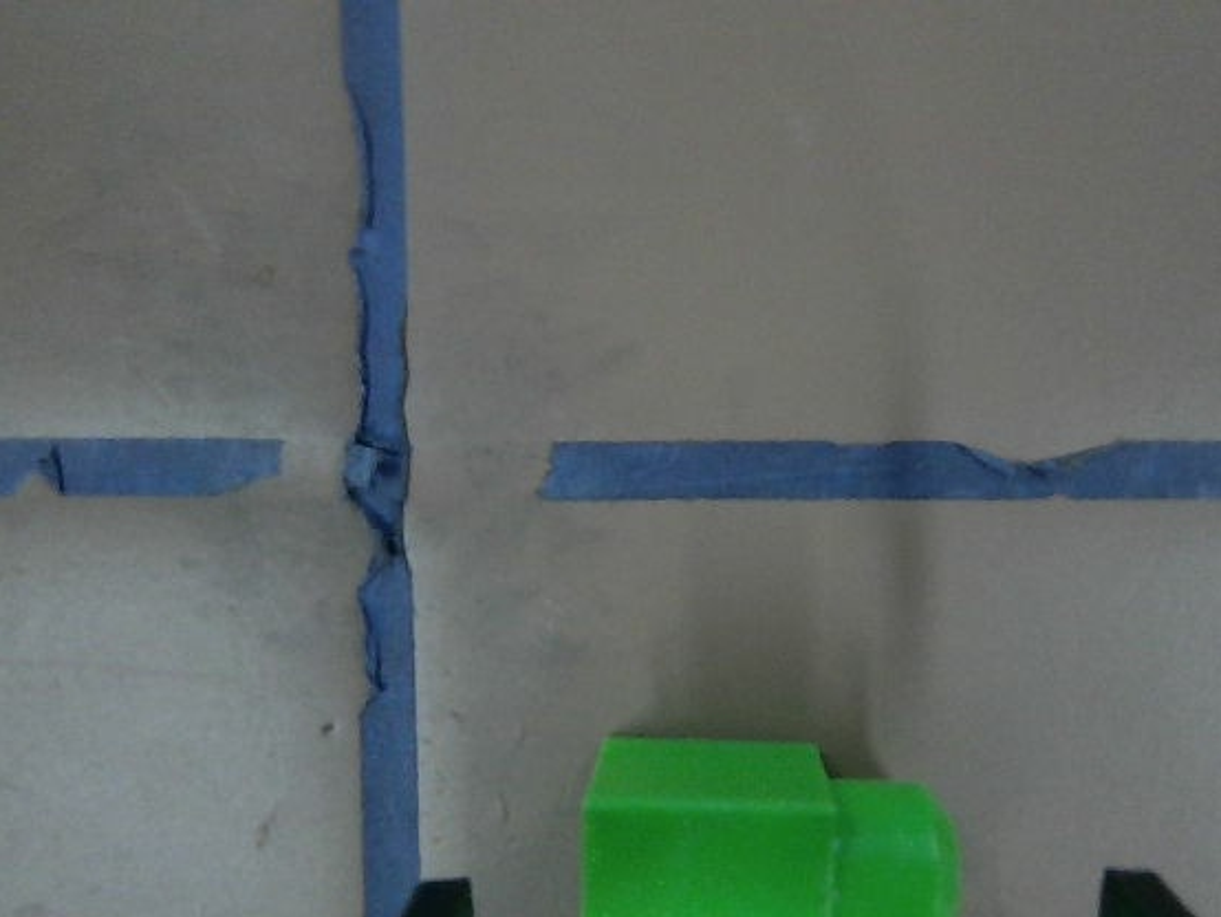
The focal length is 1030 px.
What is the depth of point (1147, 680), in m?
0.181
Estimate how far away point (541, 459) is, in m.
0.178
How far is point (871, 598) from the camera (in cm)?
18.0
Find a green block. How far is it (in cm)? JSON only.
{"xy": [741, 869], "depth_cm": 15.0}
